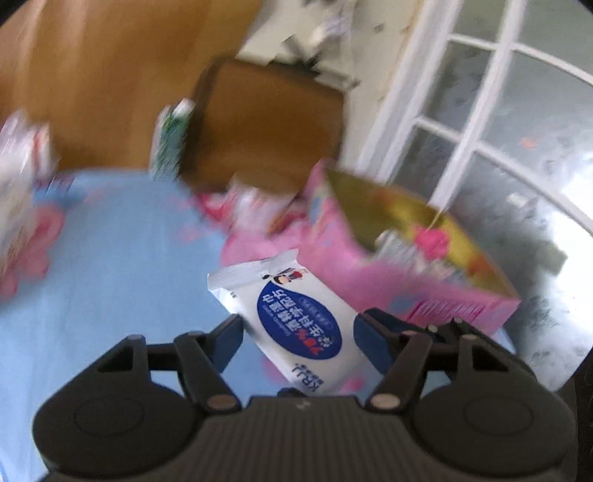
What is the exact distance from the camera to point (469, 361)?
0.072 metres

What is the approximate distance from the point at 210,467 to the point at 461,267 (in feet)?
1.692

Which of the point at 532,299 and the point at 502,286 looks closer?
the point at 502,286

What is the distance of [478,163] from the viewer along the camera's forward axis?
46.2 cm

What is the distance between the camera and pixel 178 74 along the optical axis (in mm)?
369

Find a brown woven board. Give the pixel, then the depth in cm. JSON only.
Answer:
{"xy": [267, 122], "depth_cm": 49.3}

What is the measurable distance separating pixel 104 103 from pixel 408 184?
0.694m

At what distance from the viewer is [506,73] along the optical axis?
14.18 inches

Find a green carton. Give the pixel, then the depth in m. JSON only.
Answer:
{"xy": [171, 137], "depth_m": 0.380}

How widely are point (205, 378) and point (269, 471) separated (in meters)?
0.036

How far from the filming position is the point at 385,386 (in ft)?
0.213

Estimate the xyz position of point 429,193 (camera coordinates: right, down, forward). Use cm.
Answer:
(30.1, -14.0, 59.8)

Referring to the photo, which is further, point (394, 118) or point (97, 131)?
point (394, 118)

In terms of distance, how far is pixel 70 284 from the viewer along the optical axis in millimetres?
167

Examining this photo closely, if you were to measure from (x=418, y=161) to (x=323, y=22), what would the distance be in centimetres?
40.2

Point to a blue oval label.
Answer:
(297, 315)

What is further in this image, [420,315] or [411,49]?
[411,49]

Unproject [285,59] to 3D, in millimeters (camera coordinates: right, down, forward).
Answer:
(-36, -384, 449)

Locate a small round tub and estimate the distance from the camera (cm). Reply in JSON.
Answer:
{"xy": [256, 204], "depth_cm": 30.7}

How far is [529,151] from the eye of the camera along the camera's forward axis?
36.1 centimetres

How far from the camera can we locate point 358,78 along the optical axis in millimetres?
553
